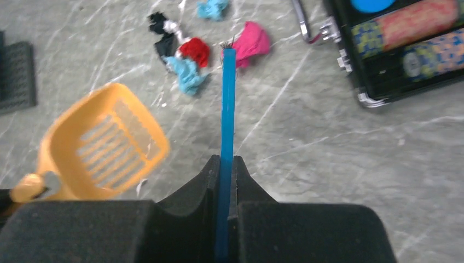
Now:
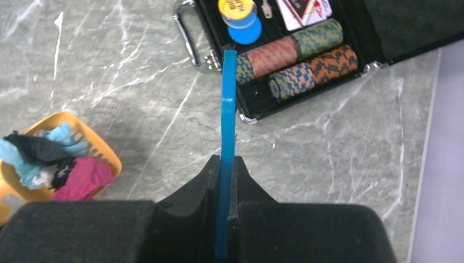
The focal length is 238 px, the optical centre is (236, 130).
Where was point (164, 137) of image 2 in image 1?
[264, 118]
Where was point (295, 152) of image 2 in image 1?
[435, 155]
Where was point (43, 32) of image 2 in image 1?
[169, 15]
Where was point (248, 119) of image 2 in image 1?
[371, 100]
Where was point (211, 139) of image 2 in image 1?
[317, 126]
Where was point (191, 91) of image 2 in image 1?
[299, 70]
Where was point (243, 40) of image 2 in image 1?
[370, 8]
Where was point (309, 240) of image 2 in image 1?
on the gripper
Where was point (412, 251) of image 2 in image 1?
out of view
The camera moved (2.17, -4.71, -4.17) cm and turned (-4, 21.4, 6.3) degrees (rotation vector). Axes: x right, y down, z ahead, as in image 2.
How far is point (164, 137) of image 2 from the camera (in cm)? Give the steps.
Match in image 1: (264, 118)
Lens distortion: small
With the camera's turn undone = (264, 118) rotated by (4, -21.4, -6.3) degrees = (171, 102)
Shift in y = 102 − 137 = -35 px
Pixels from centre = 102 − 130 = -28 px
Depth = (focal length × move down − pixels from centre × move ahead) ÷ shift = (238 × (-4.71) − (-28) × (-4.17)) ÷ (-35) = (-1120.98 − 116.76) ÷ (-35) = -1237.74 ÷ (-35) = 35.4 cm
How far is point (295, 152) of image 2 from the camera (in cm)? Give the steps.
Match in image 1: (435, 155)
Lens distortion: small
With the camera's turn undone = (435, 155) rotated by (4, -21.4, -6.3) degrees = (316, 122)
Shift in y = 122 − 152 = -30 px
Pixels from centre = 122 − 130 = -8 px
Depth = (focal length × move down − pixels from centre × move ahead) ÷ shift = (238 × (-4.71) − (-8) × (-4.17)) ÷ (-30) = (-1120.98 − 33.36) ÷ (-30) = -1154.34 ÷ (-30) = 38.5 cm
